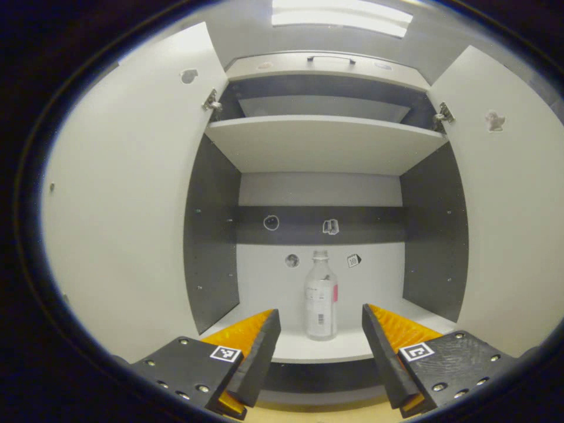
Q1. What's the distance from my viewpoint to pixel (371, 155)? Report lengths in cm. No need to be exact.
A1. 43cm

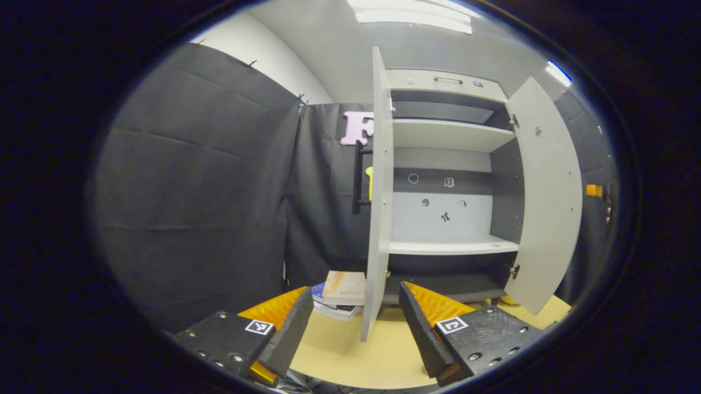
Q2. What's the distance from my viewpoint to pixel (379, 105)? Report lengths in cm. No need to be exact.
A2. 26cm

